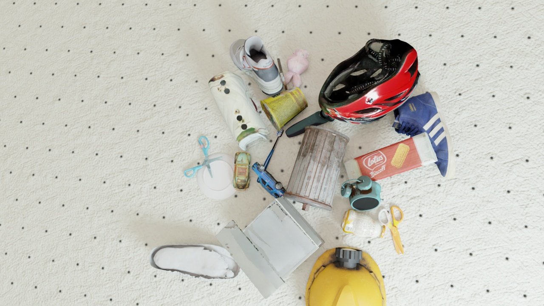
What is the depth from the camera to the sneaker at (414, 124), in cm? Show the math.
Opposite edges: (422, 93), (448, 177)
True size parallel to the image plane ≈ 22.7 cm
Size in pixels = sqrt((448 - 422)^2 + (177 - 93)^2) = 88 px
Focal length ≈ 390 px
Depth = focal length * true size / size in pixels = 390 * 22.7 / 88 = 100.6 cm
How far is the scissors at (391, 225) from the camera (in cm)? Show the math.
Opposite edges: (397, 206), (398, 254)
True size parallel to the image plane ≈ 12.4 cm
Size in pixels = sqrt((398 - 397)^2 + (254 - 206)^2) = 48 px
Depth = focal length * true size / size in pixels = 390 * 12.4 / 48 = 100.8 cm
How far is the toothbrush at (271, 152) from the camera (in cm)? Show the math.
Opposite edges: (282, 129), (263, 170)
True size parallel to the image plane ≈ 12.8 cm
Size in pixels = sqrt((282 - 263)^2 + (170 - 129)^2) = 45 px
Depth = focal length * true size / size in pixels = 390 * 12.8 / 45 = 110.9 cm
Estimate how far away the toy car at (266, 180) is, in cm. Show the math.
Opposite edges: (252, 165), (282, 195)
True size parallel to the image plane ≈ 11.7 cm
Size in pixels = sqrt((282 - 252)^2 + (195 - 165)^2) = 42 px
Depth = focal length * true size / size in pixels = 390 * 11.7 / 42 = 108.6 cm
